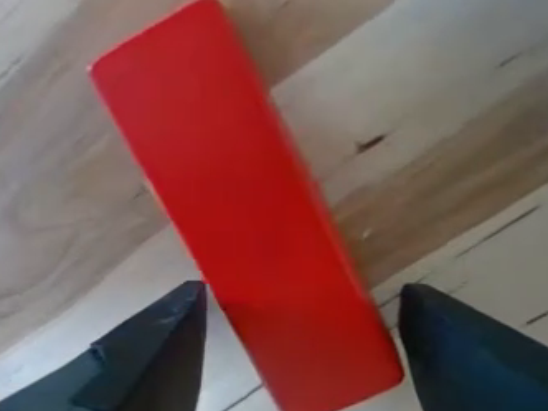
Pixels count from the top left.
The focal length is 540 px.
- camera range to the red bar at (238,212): 8.7 cm.
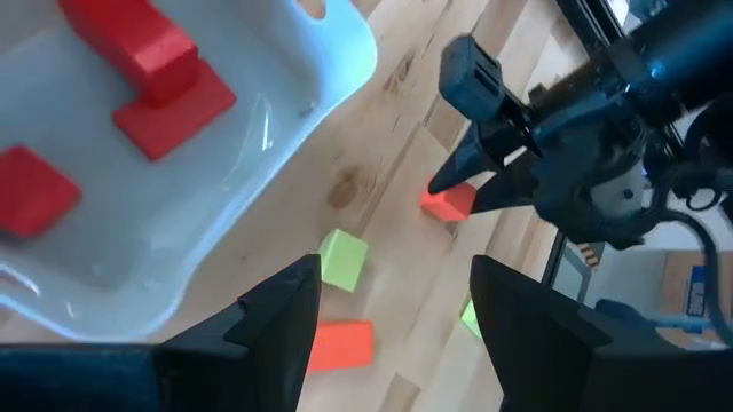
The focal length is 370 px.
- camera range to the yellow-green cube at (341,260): 25.5 cm.
